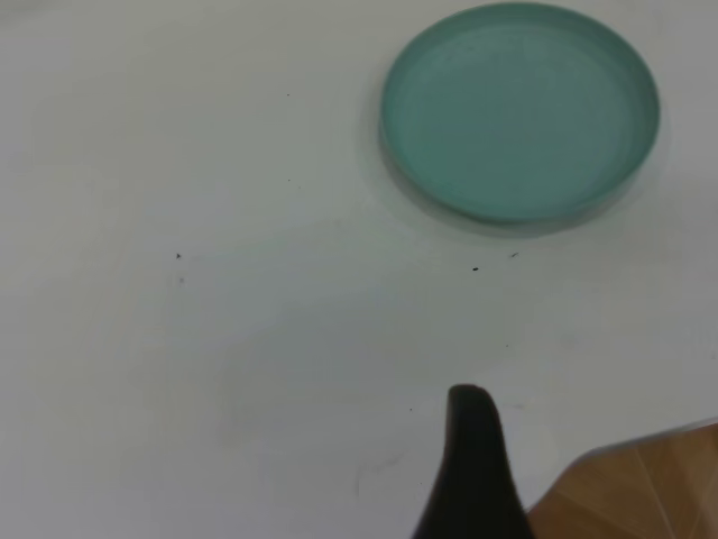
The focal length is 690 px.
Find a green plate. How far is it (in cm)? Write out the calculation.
Location: (519, 107)
Endpoints: (381, 112), (659, 112)
Size in pixels = 659 - 381 = 278 px
True size ≈ 20.3 cm
Distance from the camera = focal length · true size / size in pixels = 690 · 20.3 / 278 = 50.4 cm
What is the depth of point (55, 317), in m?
0.49
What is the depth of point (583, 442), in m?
0.42
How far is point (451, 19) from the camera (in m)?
0.55
